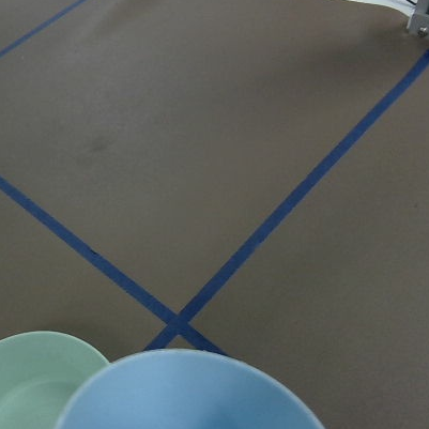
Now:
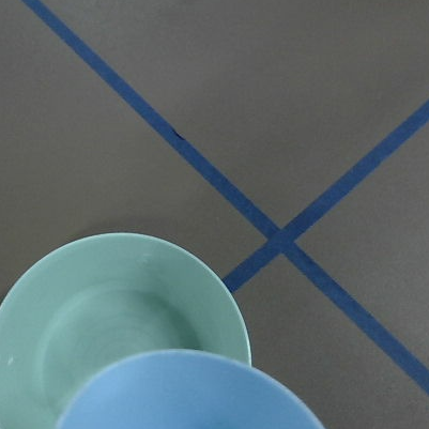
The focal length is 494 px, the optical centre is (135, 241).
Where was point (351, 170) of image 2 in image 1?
[231, 259]
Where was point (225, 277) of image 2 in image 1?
hidden
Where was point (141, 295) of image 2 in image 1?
[63, 386]
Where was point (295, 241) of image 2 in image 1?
[189, 322]
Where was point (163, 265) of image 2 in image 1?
[69, 356]
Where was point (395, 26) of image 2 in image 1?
[259, 142]
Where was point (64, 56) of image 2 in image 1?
[4, 204]
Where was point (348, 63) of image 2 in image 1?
[224, 176]
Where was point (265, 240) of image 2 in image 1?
[165, 325]
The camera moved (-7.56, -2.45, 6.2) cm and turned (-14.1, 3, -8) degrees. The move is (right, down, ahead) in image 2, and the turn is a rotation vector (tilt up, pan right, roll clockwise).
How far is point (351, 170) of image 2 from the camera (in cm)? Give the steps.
In image 1: (231, 259)
Lens distortion: small
Without the rotation = (231, 259) rotated by (14.1, -3, 8) degrees = (211, 148)
Parallax in x = 211 - 351 = -140 px
Pixels from centre = 211 - 135 = 76 px
Depth = (focal length * move right - pixels from centre * move ahead) / parallax = (494 * (-7.56) - 76 * 6.2) / (-140) = (-3734.64 - 471.2) / (-140) = -4205.84 / (-140) = 30.0 cm
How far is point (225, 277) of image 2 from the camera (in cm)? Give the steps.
In image 1: hidden, so can't triangulate
Estimated depth: about 27.9 cm
